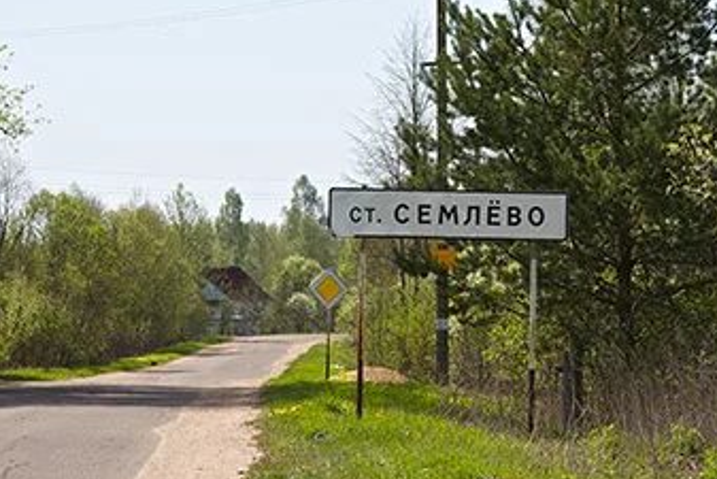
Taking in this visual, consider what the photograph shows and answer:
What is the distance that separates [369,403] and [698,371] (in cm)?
593

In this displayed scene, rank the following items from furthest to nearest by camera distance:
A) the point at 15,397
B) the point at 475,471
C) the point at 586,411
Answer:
the point at 15,397
the point at 586,411
the point at 475,471

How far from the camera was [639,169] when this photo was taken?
98.7 feet

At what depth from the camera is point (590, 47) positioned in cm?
3106

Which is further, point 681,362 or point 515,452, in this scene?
point 681,362

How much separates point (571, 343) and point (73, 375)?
94.1ft

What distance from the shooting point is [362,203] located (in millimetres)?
22087

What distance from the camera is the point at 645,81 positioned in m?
31.4

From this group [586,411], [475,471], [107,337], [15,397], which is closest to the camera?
[475,471]

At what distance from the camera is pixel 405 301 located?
47.3m

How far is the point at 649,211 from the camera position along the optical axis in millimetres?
30191

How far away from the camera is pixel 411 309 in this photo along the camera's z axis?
151 ft

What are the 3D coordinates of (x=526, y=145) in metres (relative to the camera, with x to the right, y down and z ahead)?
(2.97, -1.65, 31.24)

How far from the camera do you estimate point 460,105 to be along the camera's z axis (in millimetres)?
32348

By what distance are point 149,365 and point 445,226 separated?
164ft

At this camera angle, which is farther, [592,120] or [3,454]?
[592,120]

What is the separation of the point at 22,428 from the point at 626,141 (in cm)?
1188

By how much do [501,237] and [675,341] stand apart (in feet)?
30.4

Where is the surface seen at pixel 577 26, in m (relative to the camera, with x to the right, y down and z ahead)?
(3.85, -3.74, 31.08)

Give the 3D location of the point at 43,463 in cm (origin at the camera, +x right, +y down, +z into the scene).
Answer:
(-354, 251, 2004)

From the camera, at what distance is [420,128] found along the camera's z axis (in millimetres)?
35678

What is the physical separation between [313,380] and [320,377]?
2535 mm
